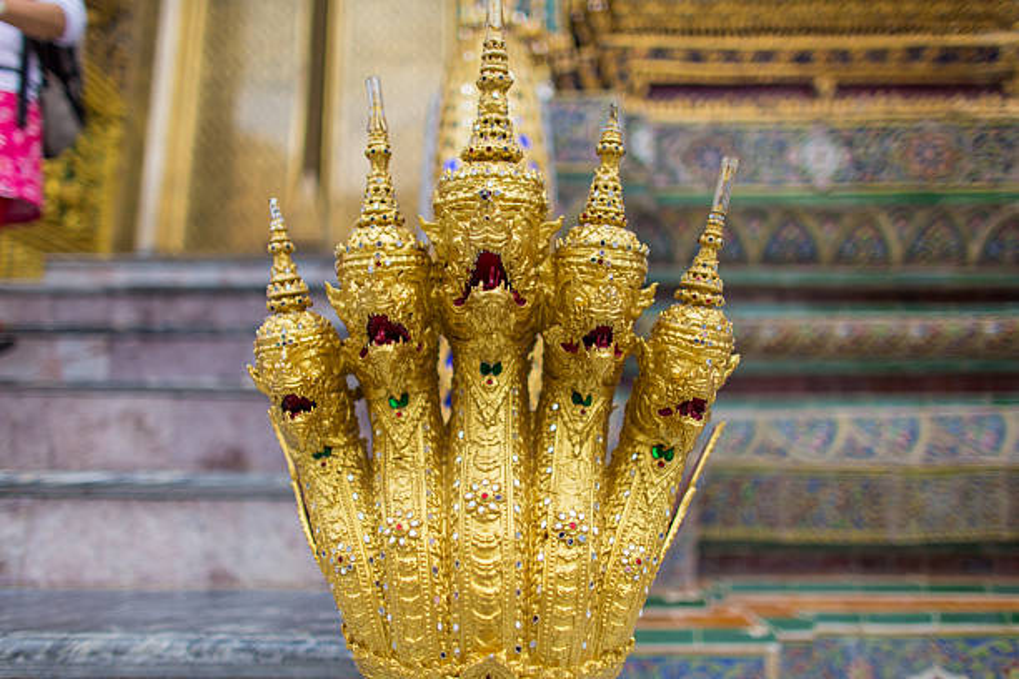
Prompt: Estimate the camera's range to the point at (338, 420). Give it in mm. A rough figure will do. Use a full sentence.
Response: The point at (338, 420) has a depth from the camera of 940 millimeters.

Prompt: distance camera the ornate golden finial @ (380, 165)
Give it in mm. A rough figure will do. Use a full sentence.
Response: By my estimate, the ornate golden finial @ (380, 165) is 923 millimeters from the camera.

Prompt: Could you work out the distance between the point at (651, 398) and the pointed spire ornament @ (606, 218)? Give it in mm. A rough figure will do. Use a full sentence.
Response: The vector from the point at (651, 398) to the pointed spire ornament @ (606, 218) has a length of 221 millimeters.

Prompt: For this image, determine the depth of the pointed spire ornament @ (606, 218). Give it in mm. A rough figure will do. Use a full sentence.
Response: The pointed spire ornament @ (606, 218) sits 894 millimeters from the camera.

Prompt: How far away does the point at (297, 396) sit from the point where this was shot? Give it in mm. A rough figure will do. Use a full sentence.
Response: Measured from the camera, the point at (297, 396) is 902 millimeters away.

Prompt: Estimate how far from the lens the point at (523, 483) is. Give it in mm. A rough figure will do. Use a full sentence.
Response: The camera is separated from the point at (523, 483) by 897 millimeters.

Prompt: What distance is there between the point at (523, 483) and the ornate golden finial @ (380, 165)? Give it in mm. A rough figure will do. Use a full sentence.
Response: The segment joining the point at (523, 483) and the ornate golden finial @ (380, 165) has a length of 416 millimeters.

Prompt: Let me know the depth of the point at (651, 398). Give it in mm. A rough figure will do. Use a full sentence.
Response: The image puts the point at (651, 398) at a depth of 921 millimeters.

